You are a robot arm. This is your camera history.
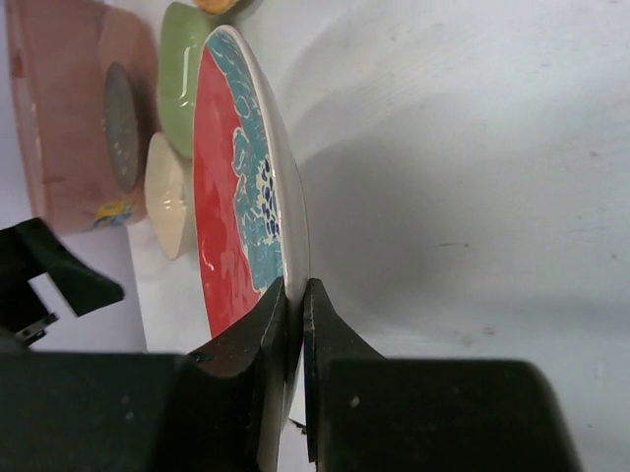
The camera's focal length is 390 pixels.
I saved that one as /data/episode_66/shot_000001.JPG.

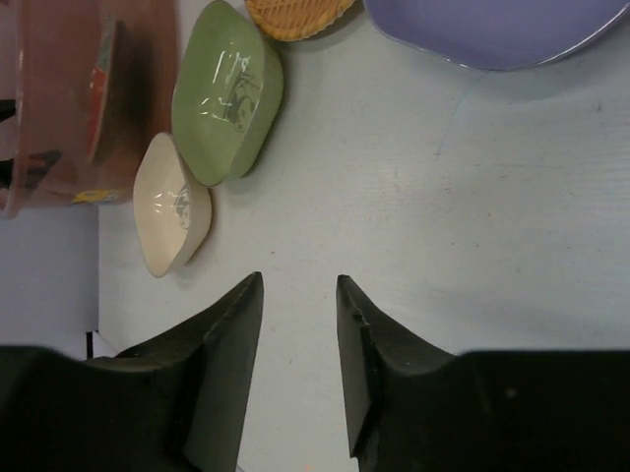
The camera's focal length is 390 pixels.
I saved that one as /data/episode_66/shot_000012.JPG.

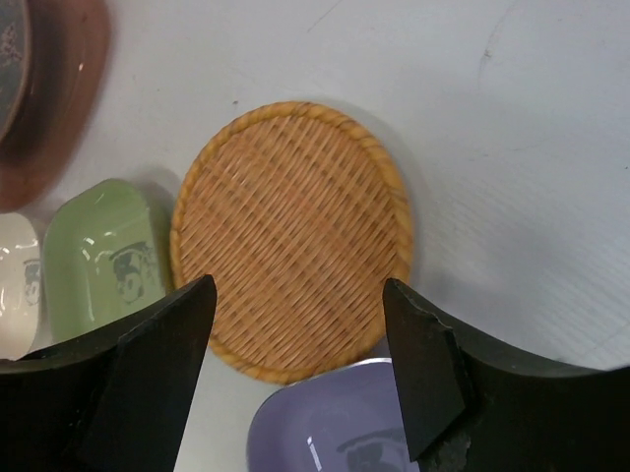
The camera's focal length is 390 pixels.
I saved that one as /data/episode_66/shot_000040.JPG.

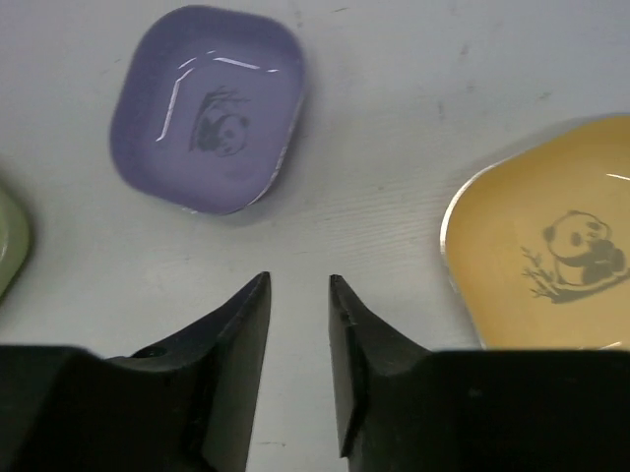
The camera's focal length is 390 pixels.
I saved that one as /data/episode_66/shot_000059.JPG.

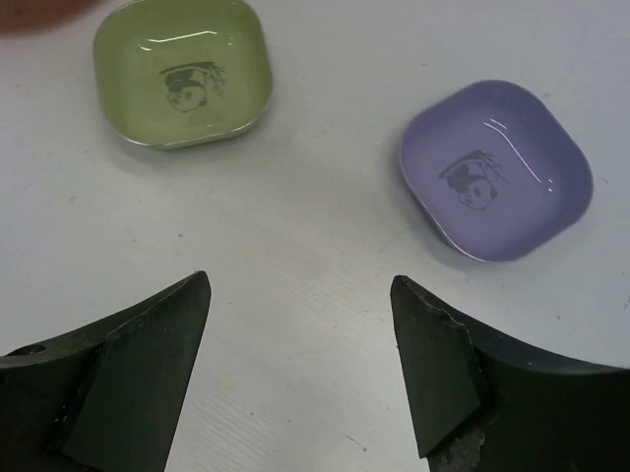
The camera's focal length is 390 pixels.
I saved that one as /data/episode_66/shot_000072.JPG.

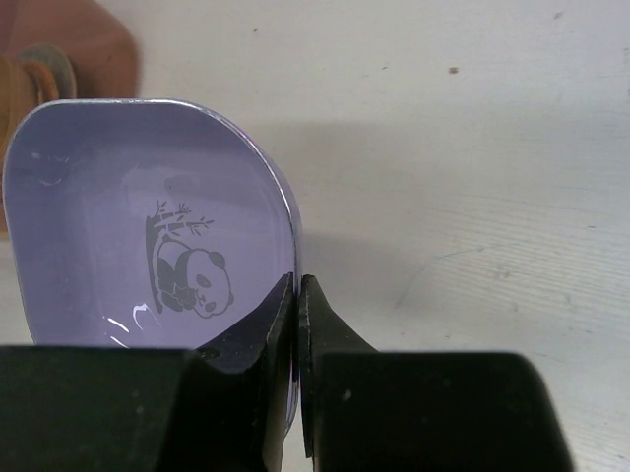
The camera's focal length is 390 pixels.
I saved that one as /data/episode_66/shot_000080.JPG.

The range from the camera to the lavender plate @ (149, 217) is 17.8 cm.
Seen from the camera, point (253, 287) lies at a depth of 16.9 cm.
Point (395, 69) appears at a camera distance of 31.2 cm.
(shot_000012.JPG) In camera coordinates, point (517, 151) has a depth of 19.0 cm.
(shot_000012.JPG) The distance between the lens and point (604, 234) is 16.5 cm.
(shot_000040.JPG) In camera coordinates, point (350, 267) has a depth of 22.6 cm.
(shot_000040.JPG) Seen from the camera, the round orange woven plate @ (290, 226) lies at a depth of 24.8 cm.
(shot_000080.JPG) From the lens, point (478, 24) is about 28.7 cm away.
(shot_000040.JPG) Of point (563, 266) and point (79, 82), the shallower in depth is point (563, 266).
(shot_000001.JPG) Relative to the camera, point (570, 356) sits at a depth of 17.5 cm.
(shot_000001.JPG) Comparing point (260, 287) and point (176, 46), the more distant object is point (176, 46).
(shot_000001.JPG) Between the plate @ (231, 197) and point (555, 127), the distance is 17.6 cm.
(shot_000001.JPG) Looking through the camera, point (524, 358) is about 19.2 cm away.
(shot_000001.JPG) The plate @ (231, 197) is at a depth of 24.2 cm.
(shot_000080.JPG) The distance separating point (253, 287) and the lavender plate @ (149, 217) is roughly 6.0 cm.
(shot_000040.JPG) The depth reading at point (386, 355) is 22.0 cm.
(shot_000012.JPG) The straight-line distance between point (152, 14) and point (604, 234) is 57.9 cm.
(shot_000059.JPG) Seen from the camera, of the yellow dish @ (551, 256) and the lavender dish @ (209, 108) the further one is the lavender dish.
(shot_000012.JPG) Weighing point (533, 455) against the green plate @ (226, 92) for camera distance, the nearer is point (533, 455).
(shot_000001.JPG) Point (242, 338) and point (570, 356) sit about 16.4 cm from each other.
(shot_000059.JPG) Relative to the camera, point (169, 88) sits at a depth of 31.1 cm.
